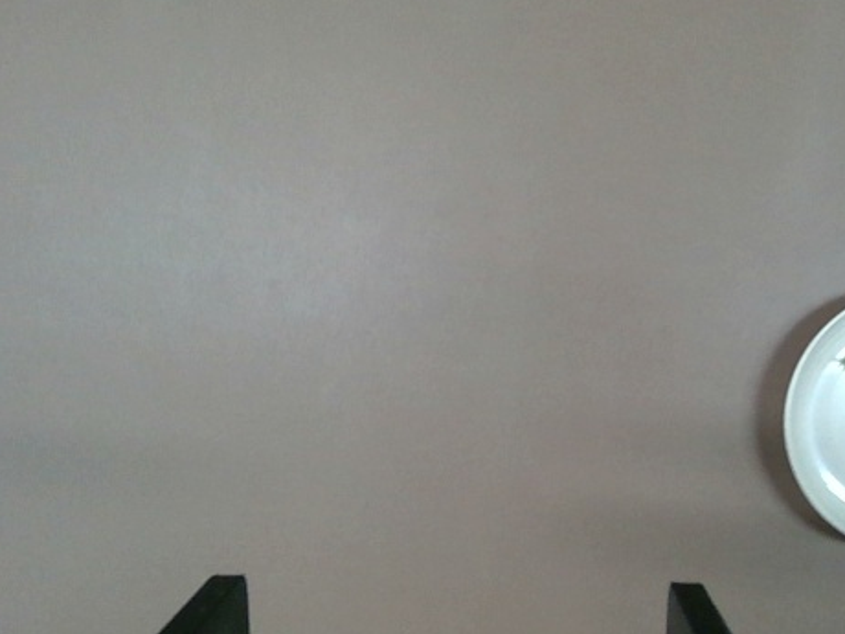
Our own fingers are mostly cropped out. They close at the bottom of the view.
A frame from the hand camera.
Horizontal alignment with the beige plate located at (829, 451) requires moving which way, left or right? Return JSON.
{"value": "right"}
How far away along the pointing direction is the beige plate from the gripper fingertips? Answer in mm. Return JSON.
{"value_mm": 365}
